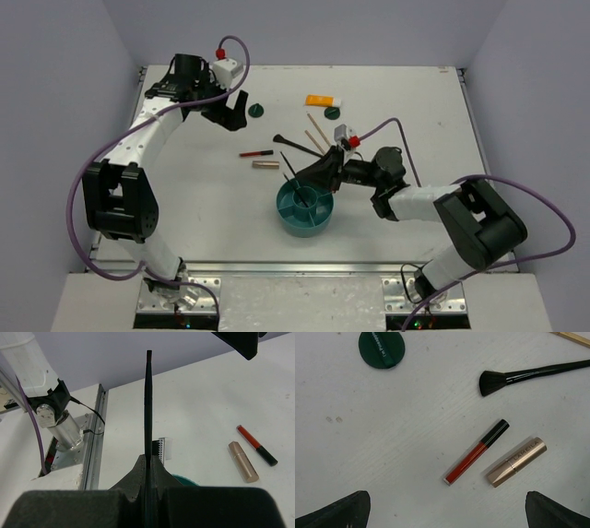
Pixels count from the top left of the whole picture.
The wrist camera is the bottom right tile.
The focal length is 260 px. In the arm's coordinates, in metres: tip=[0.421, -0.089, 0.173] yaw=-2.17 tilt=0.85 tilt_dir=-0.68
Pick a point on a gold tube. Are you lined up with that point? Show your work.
Gold tube: at (516, 461)
Going straight down, the gripper lands at: (440, 475)
Offset right in the image ≈ 0.090 m
Offset up in the image ≈ 0.017 m
Image right, in the arm's axes = (cos(yaw), sin(yaw)) = (cos(-2.17), sin(-2.17)) = (-0.564, -0.826)
Image up, in the arm's axes = (-sin(yaw), cos(yaw)) = (0.826, -0.564)
Move = offset right × image right + offset up × image up = 0.090 × (-0.564, -0.826) + 0.017 × (0.826, -0.564) = (-0.037, -0.084) m
Target = tip + move = (0.421, -0.089) + (-0.037, -0.084) = (0.384, -0.173) m
Length of the move = √((-0.037)² + (-0.084)²) = 0.092 m
Lined up (within 0.02 m)? 0.092 ≥ 0.02, so no
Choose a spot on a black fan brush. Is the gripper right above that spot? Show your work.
Black fan brush: at (542, 371)
Going straight down, the gripper lands at: (440, 475)
Offset right in the image ≈ 0.124 m
Offset up in the image ≈ 0.127 m
Image right, in the arm's axes = (cos(yaw), sin(yaw)) = (cos(-2.17), sin(-2.17)) = (-0.564, -0.826)
Image up, in the arm's axes = (-sin(yaw), cos(yaw)) = (0.826, -0.564)
Move = offset right × image right + offset up × image up = 0.124 × (-0.564, -0.826) + 0.127 × (0.826, -0.564) = (0.035, -0.174) m
Target = tip + move = (0.421, -0.089) + (0.035, -0.174) = (0.456, -0.263) m
Length of the move = √(0.035² + (-0.174)²) = 0.177 m
Lined up (within 0.02 m)? 0.177 ≥ 0.02, so no
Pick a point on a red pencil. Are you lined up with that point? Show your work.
Red pencil: at (476, 451)
Going straight down, the gripper lands at: (440, 475)
Offset right in the image ≈ 0.043 m
Offset up in the image ≈ 0.029 m
Image right, in the arm's axes = (cos(yaw), sin(yaw)) = (cos(-2.17), sin(-2.17)) = (-0.564, -0.826)
Image up, in the arm's axes = (-sin(yaw), cos(yaw)) = (0.826, -0.564)
Move = offset right × image right + offset up × image up = 0.043 × (-0.564, -0.826) + 0.029 × (0.826, -0.564) = (0.000, -0.052) m
Target = tip + move = (0.421, -0.089) + (0.000, -0.052) = (0.421, -0.141) m
Length of the move = √(0.000² + (-0.052)²) = 0.052 m
Lined up (within 0.02 m)? 0.052 ≥ 0.02, so no
